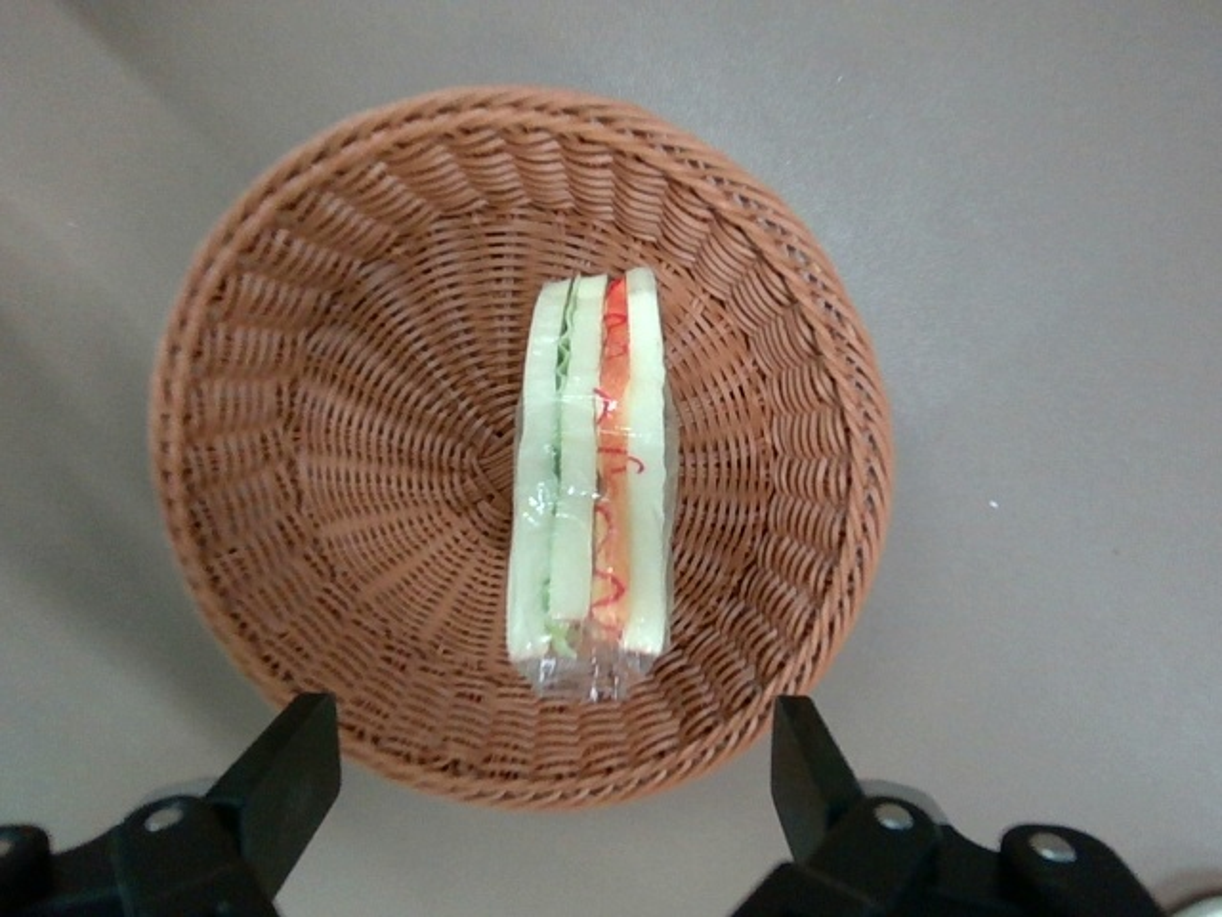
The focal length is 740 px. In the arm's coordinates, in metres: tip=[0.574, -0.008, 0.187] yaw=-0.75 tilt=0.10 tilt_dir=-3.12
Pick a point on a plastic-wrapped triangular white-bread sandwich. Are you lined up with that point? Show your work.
Plastic-wrapped triangular white-bread sandwich: pixel (587, 629)
Going straight down, the gripper lands at: (588, 597)
Error right in the image ≈ 0.000 m
Error up in the image ≈ -0.008 m
Image right, in the arm's axes = (cos(yaw), sin(yaw)) = (cos(-0.75), sin(-0.75)) = (0.732, -0.682)
Image up, in the arm's axes = (-sin(yaw), cos(yaw)) = (0.682, 0.732)
Move = error right × image right + error up × image up = 0.000 × (0.732, -0.682) + (-0.008) × (0.682, 0.732) = (-0.005, -0.006) m
Target = tip + move = (0.574, -0.008) + (-0.005, -0.006) = (0.569, -0.014) m
Distance to move = √((-0.005)² + (-0.006)²) = 0.008 m
Lined up (within 0.02 m)? 0.008 < 0.02, so yes
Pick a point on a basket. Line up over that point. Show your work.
Basket: pixel (346, 342)
Going straight down, the gripper lands at: (588, 597)
Error right in the image ≈ -0.116 m
Error up in the image ≈ 0.068 m
Image right, in the arm's axes = (cos(yaw), sin(yaw)) = (cos(-0.75), sin(-0.75)) = (0.732, -0.682)
Image up, in the arm's axes = (-sin(yaw), cos(yaw)) = (0.682, 0.732)
Move = error right × image right + error up × image up = -0.116 × (0.732, -0.682) + 0.068 × (0.682, 0.732) = (-0.039, 0.129) m
Target = tip + move = (0.574, -0.008) + (-0.039, 0.129) = (0.535, 0.121) m
Distance to move = √((-0.039)² + 0.129²) = 0.135 m
Lined up before the move (within 0.02 m)? 0.135 ≥ 0.02, so no
